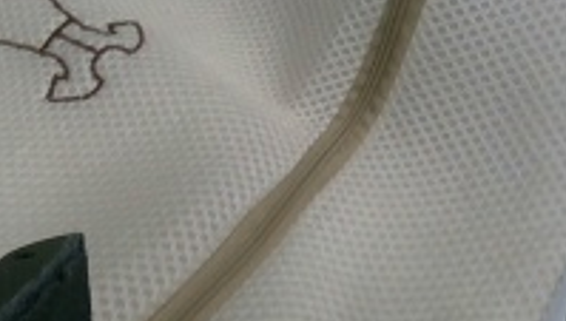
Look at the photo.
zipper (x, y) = [300, 183]
